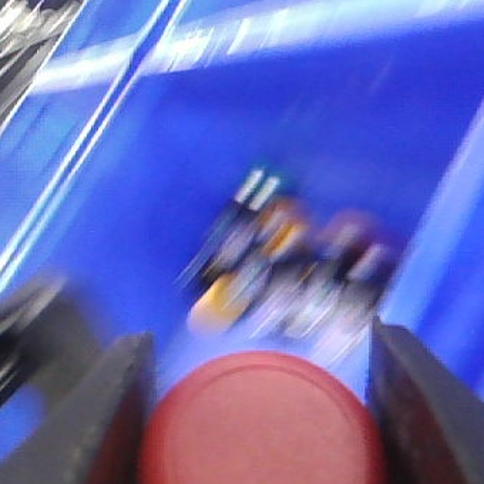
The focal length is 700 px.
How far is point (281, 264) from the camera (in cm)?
53.3
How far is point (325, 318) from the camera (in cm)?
44.8
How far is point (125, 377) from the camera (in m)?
0.096
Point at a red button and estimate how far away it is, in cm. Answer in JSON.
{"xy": [261, 457], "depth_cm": 9.8}
